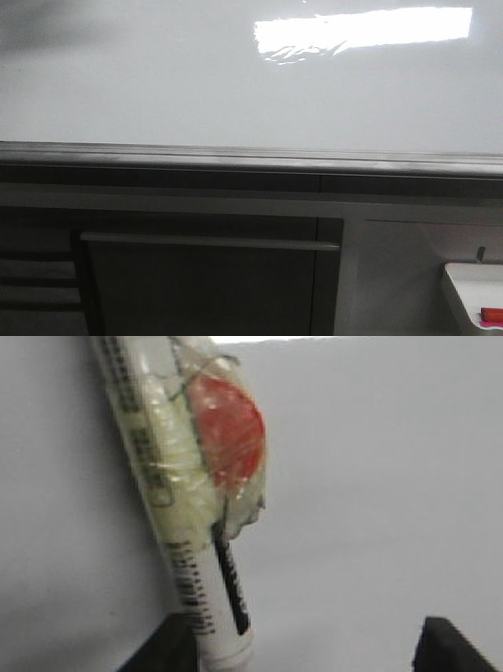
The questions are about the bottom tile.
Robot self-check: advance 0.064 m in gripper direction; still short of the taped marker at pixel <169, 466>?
No.
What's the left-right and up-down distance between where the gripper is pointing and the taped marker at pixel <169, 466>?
Left by 0.029 m, up by 0.025 m.
